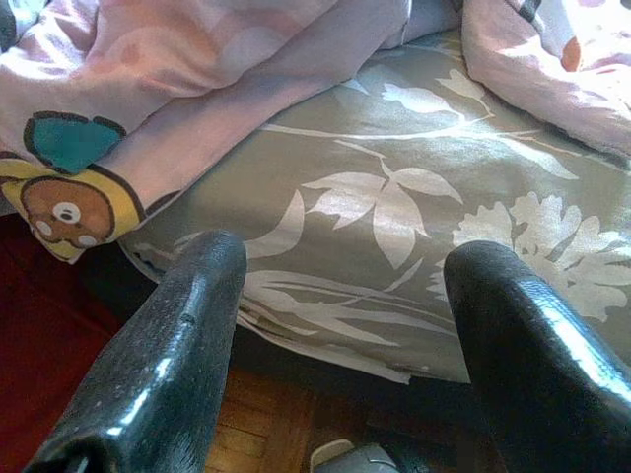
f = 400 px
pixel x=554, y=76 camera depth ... 9.1 inches
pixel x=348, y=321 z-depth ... 11.8 inches
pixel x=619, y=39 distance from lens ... 10.3 inches
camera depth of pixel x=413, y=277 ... 9.8 inches
